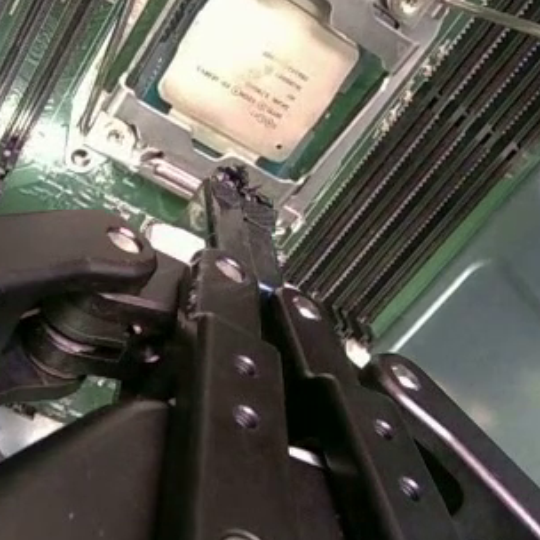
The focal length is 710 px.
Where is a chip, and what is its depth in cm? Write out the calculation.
Position in the image: (256, 71)
Endpoints: (206, 145), (299, 6)
Size in pixels = √((299 − 206)² + (145 − 6)²) = 167 px
Real size ≈ 4.3 cm
Distance from the camera = focal length × real size ÷ size in pixels = 710 × 4.3 ÷ 167 = 18.3 cm
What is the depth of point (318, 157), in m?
0.20
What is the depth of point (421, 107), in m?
0.20
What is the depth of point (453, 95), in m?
0.20
